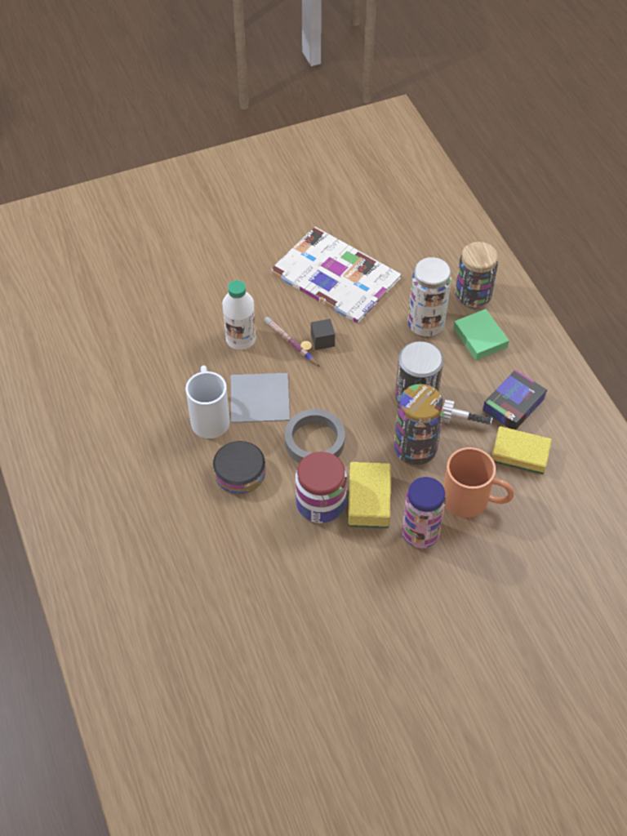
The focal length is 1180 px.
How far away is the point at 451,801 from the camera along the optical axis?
5.345ft

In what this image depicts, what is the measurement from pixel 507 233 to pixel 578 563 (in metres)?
1.671

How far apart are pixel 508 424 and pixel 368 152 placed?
27.69 inches

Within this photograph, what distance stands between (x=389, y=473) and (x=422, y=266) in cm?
36.8

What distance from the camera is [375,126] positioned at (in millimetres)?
2409

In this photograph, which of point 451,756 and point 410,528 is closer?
point 451,756

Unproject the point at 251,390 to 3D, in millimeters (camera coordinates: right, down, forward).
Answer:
(-108, -47, 2025)

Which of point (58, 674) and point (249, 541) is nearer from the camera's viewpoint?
point (249, 541)

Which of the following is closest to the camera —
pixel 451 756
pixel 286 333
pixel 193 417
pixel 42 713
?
pixel 451 756

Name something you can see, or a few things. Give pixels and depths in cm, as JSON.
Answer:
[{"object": "can", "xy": [419, 366], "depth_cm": 192.0}, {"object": "box", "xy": [481, 334], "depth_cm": 207.1}]

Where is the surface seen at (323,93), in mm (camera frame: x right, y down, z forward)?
(32, -1011, 3665)

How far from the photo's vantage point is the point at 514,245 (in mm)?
3302

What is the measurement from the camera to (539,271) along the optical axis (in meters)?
3.246

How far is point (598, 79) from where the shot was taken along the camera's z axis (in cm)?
370.3

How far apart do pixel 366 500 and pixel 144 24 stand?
2535 millimetres

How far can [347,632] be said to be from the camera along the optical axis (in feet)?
5.816

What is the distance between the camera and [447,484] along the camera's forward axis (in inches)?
72.75

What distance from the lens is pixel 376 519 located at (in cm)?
185.2
